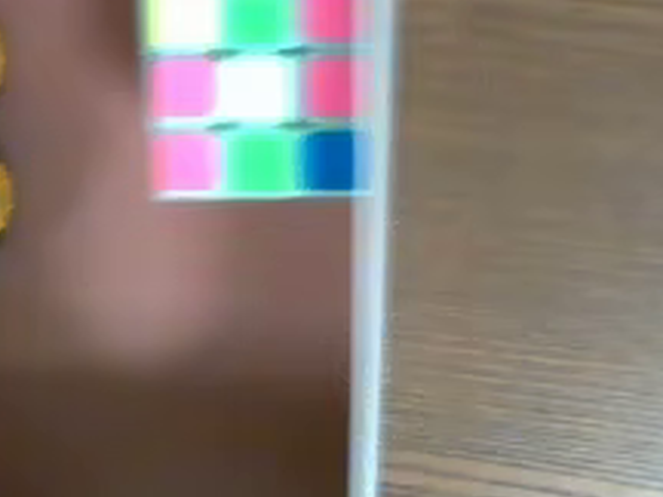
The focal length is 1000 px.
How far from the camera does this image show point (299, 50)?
25.3 centimetres

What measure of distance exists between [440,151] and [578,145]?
4.3 cm

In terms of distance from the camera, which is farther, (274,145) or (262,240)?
(262,240)

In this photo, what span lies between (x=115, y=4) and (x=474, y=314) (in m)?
0.150

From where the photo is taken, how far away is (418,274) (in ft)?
1.050

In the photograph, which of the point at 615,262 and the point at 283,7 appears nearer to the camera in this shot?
the point at 283,7

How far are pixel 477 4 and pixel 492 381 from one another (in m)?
0.120

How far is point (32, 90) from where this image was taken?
0.322m

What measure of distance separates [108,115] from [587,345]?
6.70 inches

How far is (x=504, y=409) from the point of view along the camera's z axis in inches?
12.79

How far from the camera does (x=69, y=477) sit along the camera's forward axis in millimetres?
345

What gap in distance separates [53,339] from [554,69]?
185mm

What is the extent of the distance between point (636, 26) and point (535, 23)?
3.1cm

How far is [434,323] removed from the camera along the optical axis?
32.2 centimetres

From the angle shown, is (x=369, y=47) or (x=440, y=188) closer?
(x=369, y=47)

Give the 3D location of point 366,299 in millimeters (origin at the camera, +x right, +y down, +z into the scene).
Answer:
(9, 12, 238)

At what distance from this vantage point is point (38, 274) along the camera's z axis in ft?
1.094

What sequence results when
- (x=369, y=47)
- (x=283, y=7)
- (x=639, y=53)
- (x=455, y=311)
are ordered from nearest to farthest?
(x=369, y=47)
(x=283, y=7)
(x=639, y=53)
(x=455, y=311)

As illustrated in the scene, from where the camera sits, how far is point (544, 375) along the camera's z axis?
1.054 ft

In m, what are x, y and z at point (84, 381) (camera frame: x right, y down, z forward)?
(-0.083, 0.045, 0.338)

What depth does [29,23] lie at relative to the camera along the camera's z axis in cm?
31.8

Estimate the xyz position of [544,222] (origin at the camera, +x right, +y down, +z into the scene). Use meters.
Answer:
(0.068, -0.008, 0.312)

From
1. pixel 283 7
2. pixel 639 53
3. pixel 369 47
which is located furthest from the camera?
pixel 639 53
